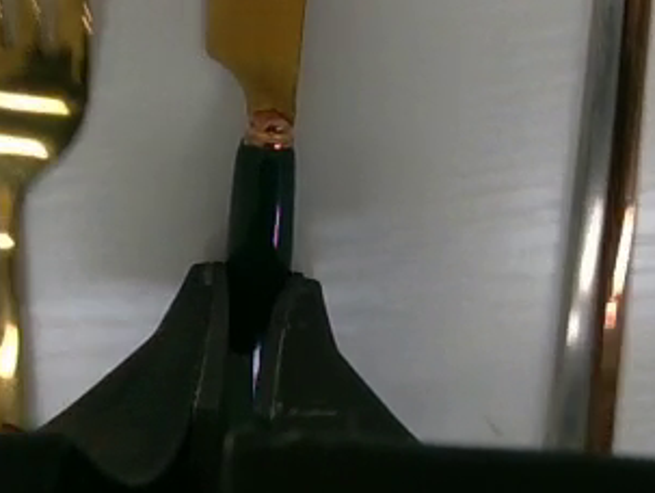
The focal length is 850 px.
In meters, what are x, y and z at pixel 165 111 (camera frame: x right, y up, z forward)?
(-0.026, 0.022, 0.136)

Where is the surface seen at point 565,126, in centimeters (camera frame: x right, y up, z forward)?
(4.1, 2.1, 14.7)

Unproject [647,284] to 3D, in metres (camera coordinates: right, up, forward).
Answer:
(0.061, -0.007, 0.165)

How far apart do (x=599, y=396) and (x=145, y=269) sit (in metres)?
0.09

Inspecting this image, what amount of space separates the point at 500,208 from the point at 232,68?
5.5 cm

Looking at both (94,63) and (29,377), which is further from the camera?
(29,377)

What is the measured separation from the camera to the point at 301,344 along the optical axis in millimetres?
108

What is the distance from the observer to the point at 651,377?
176mm

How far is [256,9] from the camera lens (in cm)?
12.6

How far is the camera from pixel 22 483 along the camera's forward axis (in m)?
0.04

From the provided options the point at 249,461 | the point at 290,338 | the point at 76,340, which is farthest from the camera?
the point at 76,340

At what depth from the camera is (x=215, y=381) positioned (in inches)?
3.79

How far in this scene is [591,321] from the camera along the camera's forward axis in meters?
0.17

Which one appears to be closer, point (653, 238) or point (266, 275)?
point (266, 275)

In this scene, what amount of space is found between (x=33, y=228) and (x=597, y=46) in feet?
0.33

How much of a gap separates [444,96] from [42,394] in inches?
3.57

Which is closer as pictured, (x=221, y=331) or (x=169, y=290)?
(x=221, y=331)

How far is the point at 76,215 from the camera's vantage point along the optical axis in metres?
0.14

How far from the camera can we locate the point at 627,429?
18.1 centimetres

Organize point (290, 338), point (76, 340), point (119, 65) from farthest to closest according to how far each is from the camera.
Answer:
point (76, 340)
point (119, 65)
point (290, 338)

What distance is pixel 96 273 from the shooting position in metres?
0.15

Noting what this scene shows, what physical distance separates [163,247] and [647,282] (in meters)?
0.09

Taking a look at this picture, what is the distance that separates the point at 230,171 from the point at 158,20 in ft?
0.09
